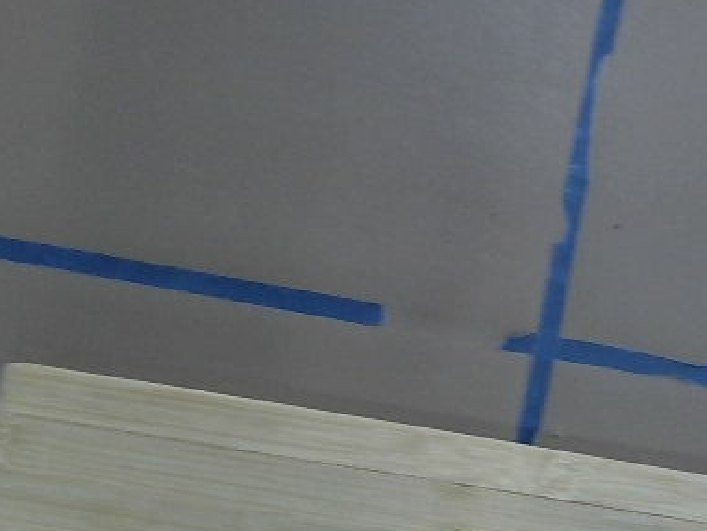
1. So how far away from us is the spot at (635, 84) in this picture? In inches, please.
14.8 in
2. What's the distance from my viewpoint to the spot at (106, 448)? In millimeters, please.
352 mm
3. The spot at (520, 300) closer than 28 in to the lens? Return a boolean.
true
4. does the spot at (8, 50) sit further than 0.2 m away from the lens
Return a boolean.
true
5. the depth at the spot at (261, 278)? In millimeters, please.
373 mm
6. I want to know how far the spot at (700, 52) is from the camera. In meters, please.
0.377 m
